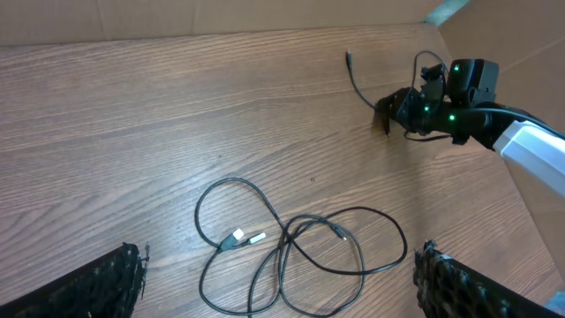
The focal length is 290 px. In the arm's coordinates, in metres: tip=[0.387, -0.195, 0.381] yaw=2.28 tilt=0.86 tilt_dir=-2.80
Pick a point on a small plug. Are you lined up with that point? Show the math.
Small plug: pixel (230, 241)
Going straight down, the gripper lands at: (183, 258)
Error right in the image ≈ 0.068 m
Error up in the image ≈ 0.027 m
Image right, in the arm's axes = (cos(yaw), sin(yaw)) = (cos(2.28), sin(2.28)) = (-0.651, 0.759)
Image up, in the arm's axes = (-sin(yaw), cos(yaw)) = (-0.759, -0.651)
Move = error right · image right + error up · image up = 0.068 · (-0.651, 0.759) + 0.027 · (-0.759, -0.651) = (-0.065, 0.034) m
Target = tip + move = (0.387, -0.195) + (-0.065, 0.034) = (0.322, -0.161) m
Length of the move = √((-0.065)² + 0.034²) = 0.073 m
Lined up (within 0.02 m)? 0.073 ≥ 0.02, so no
